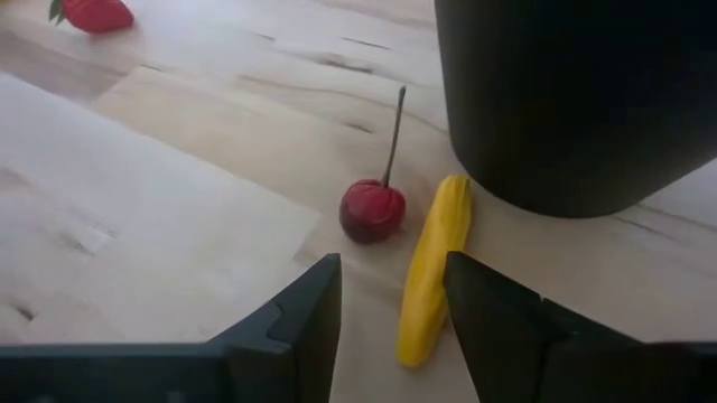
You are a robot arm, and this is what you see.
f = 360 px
Q: Is the thin stem seen at column 394, row 139 to the right of the black round plastic plant pot seen at column 571, row 101 or to the left of it, in the image?
A: left
Q: Judging by depth from the camera, is the thin stem seen at column 394, row 139 farther or closer than the black round plastic plant pot seen at column 571, row 101?
A: farther
